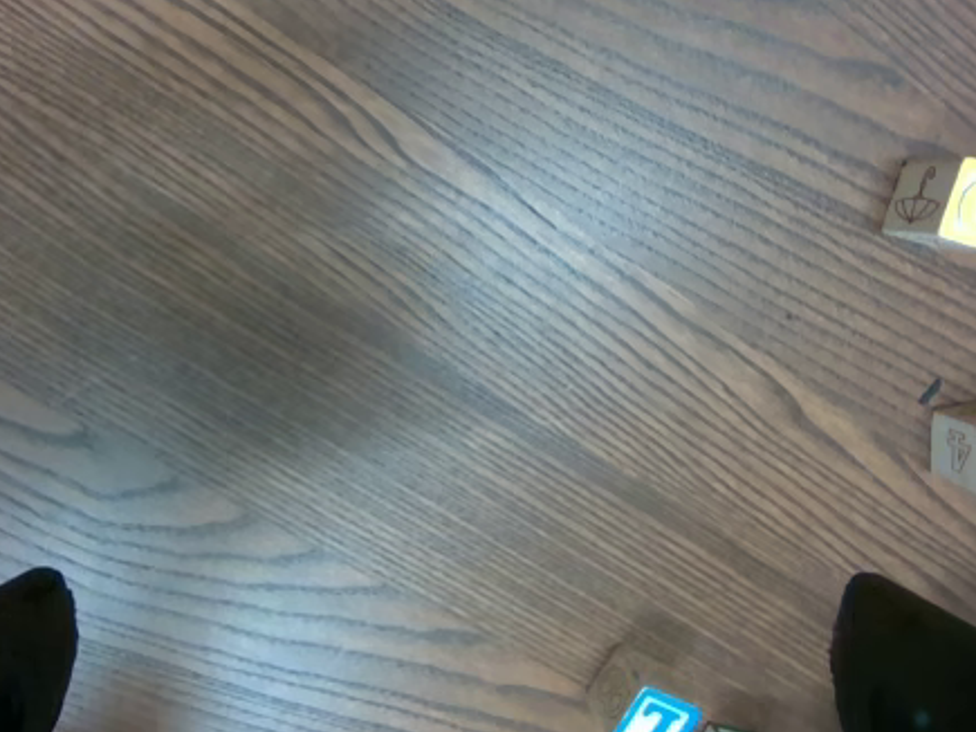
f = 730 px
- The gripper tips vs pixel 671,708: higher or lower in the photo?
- Higher
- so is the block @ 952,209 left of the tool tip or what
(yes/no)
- No
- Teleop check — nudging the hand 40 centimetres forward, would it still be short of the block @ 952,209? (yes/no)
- No
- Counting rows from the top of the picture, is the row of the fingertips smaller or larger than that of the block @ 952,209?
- Larger
